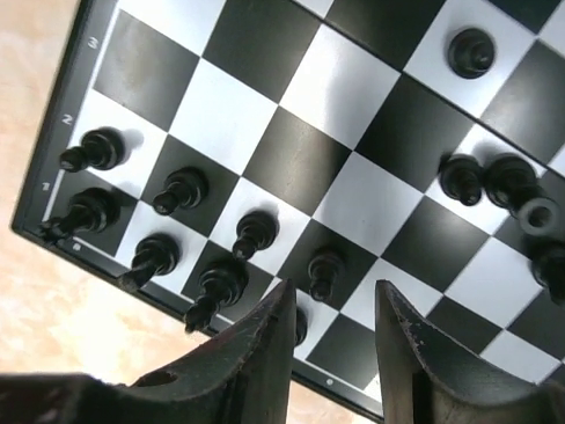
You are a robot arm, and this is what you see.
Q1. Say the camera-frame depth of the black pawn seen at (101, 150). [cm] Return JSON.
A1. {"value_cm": 16.7}

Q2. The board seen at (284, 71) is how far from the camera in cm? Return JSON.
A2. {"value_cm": 15.9}

